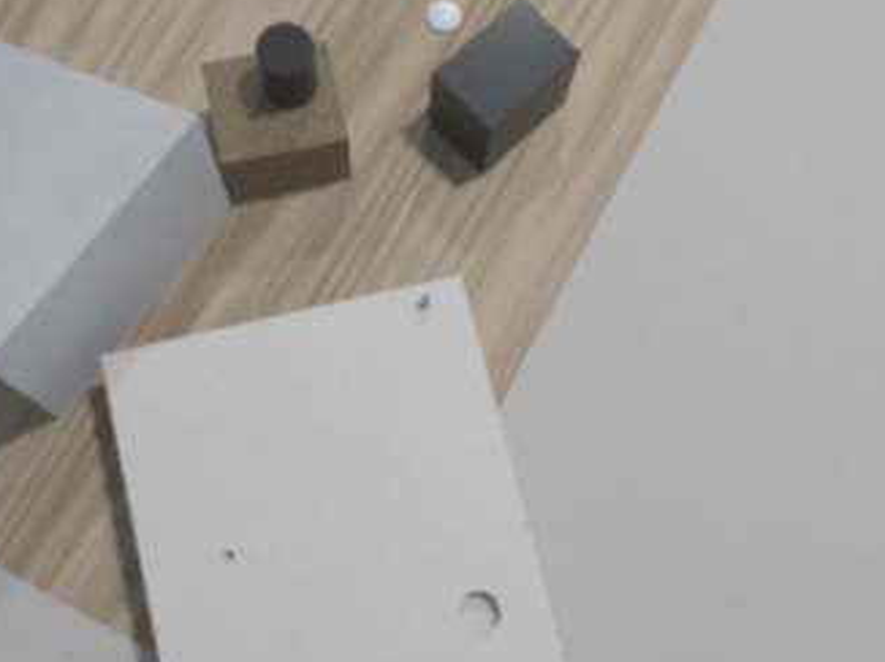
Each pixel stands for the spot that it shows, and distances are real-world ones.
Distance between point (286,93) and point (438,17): 12 cm
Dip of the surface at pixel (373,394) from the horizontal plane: 0°
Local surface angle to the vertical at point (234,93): 90°
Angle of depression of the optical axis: 74°
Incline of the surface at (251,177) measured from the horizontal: 90°
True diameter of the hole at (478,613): 2 cm
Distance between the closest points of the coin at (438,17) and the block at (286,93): 6 cm
